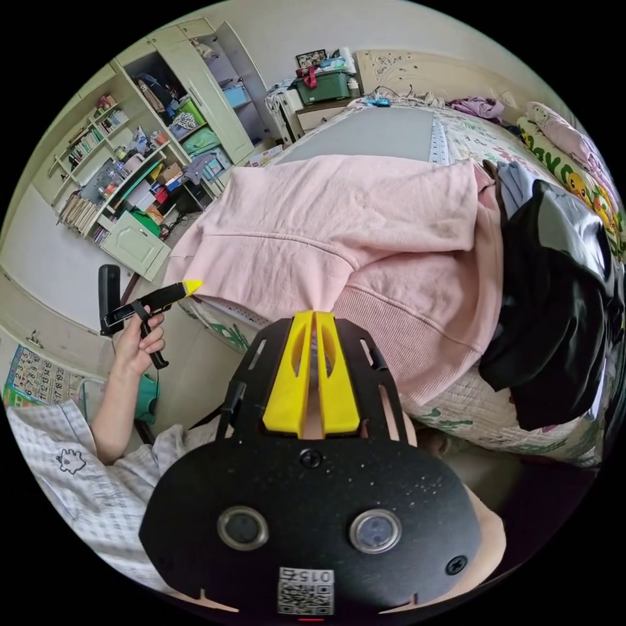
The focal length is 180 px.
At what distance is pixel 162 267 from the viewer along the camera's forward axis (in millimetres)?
1817

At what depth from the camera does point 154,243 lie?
63.67 inches

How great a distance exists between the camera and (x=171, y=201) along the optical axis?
181.4 cm
